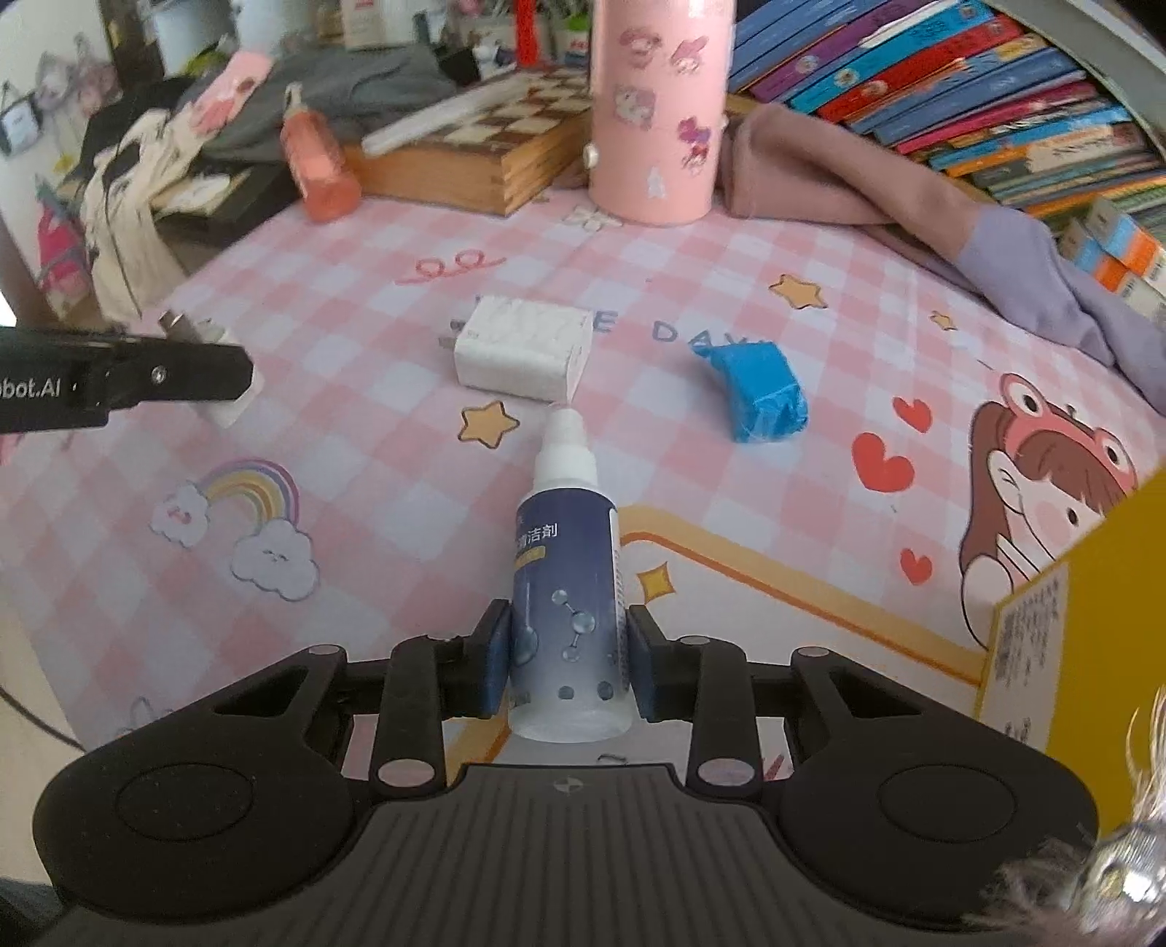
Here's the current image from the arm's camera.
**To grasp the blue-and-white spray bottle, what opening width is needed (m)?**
0.026

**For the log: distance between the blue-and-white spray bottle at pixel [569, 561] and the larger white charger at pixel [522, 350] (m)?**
0.112

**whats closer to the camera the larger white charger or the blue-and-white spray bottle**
blue-and-white spray bottle

